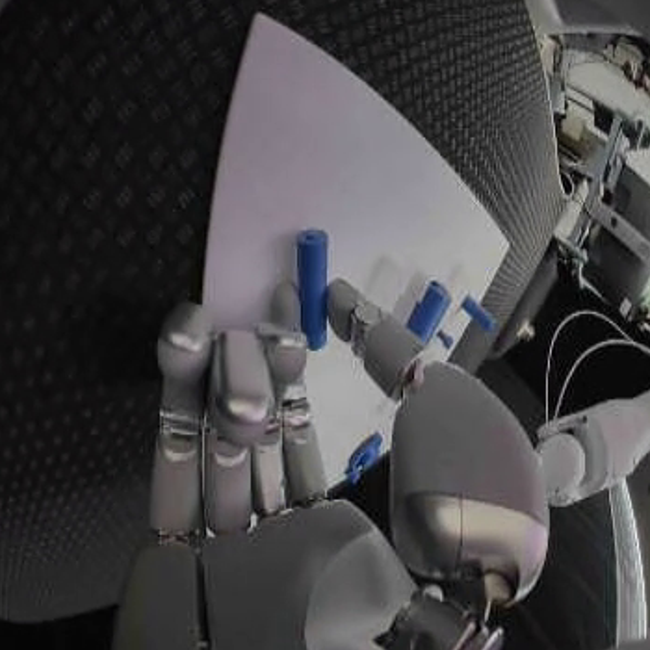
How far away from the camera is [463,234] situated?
0.207m

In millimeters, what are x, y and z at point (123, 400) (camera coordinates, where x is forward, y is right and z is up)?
(103, -106, -29)

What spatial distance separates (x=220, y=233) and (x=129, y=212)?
1.47 inches

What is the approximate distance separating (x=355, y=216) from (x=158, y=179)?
9.6 centimetres

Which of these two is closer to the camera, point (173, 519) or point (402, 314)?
point (173, 519)

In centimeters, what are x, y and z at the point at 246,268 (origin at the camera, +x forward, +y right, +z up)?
(11.1, -3.6, 2.1)

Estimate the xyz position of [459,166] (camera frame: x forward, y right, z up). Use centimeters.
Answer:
(16.1, 10.1, 9.9)

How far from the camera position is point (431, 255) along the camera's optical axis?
0.192 meters

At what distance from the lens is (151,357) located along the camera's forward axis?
10.5 cm

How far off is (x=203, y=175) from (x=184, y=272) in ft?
0.111

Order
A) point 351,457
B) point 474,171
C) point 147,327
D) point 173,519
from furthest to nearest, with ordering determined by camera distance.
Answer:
point 351,457, point 474,171, point 147,327, point 173,519

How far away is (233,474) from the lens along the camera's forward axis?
0.257ft

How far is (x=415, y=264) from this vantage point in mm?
186

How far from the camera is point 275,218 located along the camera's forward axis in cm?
10.8

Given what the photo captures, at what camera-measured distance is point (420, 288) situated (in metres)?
0.208

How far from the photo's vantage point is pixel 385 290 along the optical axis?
0.589ft

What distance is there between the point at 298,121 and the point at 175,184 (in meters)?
0.052

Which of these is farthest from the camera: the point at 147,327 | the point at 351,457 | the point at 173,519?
the point at 351,457

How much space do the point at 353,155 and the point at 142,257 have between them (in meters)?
0.101

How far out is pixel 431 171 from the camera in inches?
5.77

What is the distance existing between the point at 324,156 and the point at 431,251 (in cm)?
12.2

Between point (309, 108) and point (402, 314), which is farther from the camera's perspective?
point (402, 314)

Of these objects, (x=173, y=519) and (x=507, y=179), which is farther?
(x=507, y=179)
